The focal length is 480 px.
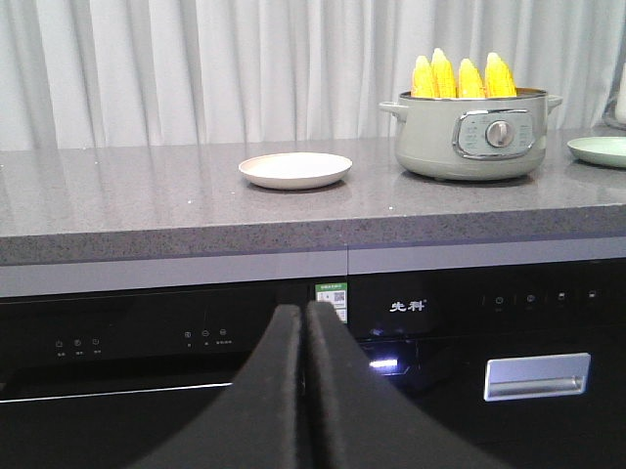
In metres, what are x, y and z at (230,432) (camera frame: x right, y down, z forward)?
(-0.010, 0.030, 0.067)

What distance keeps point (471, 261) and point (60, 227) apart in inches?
22.30

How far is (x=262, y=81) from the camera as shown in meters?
1.195

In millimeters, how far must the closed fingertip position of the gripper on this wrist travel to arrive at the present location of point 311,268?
558

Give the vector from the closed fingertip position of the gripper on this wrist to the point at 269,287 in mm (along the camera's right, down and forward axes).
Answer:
(-46, 72, 562)

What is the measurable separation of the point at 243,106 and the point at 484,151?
26.71 inches

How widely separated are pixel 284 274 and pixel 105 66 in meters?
0.799

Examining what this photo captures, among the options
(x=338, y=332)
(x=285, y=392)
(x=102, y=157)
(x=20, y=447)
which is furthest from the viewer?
(x=102, y=157)

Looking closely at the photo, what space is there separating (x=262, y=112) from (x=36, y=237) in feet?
2.323

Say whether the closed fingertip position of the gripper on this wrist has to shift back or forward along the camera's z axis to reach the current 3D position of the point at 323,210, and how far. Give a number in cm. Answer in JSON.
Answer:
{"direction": "forward", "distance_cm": 56.3}

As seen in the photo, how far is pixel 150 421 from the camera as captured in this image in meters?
0.720

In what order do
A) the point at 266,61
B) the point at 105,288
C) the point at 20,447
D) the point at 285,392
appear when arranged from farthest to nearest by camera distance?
the point at 266,61, the point at 20,447, the point at 105,288, the point at 285,392

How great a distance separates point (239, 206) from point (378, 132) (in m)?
0.652

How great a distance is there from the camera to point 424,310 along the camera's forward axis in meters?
0.712

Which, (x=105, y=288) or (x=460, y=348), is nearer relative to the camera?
(x=105, y=288)

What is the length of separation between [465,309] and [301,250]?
10.24 inches

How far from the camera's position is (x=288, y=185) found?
2.511 ft

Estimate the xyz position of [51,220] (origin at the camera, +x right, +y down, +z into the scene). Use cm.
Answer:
(-35.0, 0.7, 68.2)

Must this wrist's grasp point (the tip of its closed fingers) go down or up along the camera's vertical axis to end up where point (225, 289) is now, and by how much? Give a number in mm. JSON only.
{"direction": "down", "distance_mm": 74}

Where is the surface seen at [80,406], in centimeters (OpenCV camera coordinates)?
(-31.5, 27.3, 69.6)

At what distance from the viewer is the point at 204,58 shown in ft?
3.851

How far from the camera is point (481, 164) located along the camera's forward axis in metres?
0.745

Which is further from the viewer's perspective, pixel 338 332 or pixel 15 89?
pixel 15 89

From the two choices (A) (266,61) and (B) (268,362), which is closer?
(B) (268,362)

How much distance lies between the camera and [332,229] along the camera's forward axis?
25.71 inches

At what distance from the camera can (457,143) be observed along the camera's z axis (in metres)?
0.742

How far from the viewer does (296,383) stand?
0.286 ft
